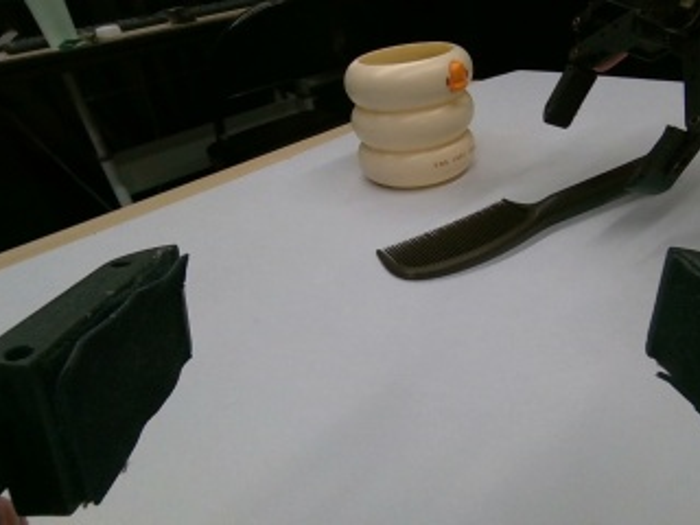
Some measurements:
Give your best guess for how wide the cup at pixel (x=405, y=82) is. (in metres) about 0.099 m
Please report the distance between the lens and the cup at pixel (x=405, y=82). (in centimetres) about 34.7 cm
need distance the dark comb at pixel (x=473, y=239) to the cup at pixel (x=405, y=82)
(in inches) about 5.1 in
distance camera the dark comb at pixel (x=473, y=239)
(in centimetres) about 31.0 cm
